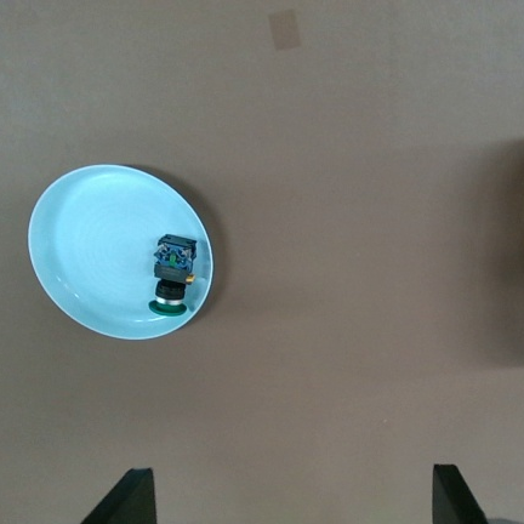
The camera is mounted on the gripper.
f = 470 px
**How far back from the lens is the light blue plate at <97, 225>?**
Approximately 0.479m.

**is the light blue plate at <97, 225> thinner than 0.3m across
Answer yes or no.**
Yes.

